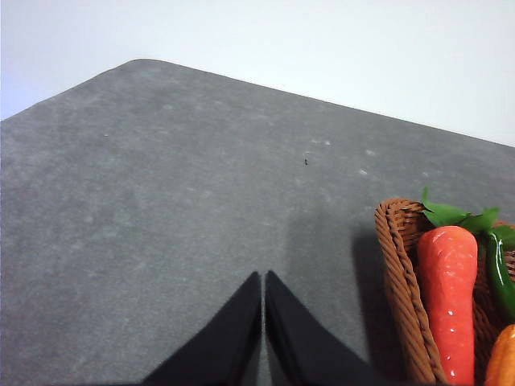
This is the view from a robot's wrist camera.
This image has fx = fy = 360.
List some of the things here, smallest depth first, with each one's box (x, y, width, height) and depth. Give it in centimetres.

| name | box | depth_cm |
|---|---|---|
| red pepper | [418, 226, 59, 158] | 26.1 |
| green pepper | [486, 232, 29, 91] | 28.0 |
| brown wicker basket | [375, 198, 140, 186] | 30.6 |

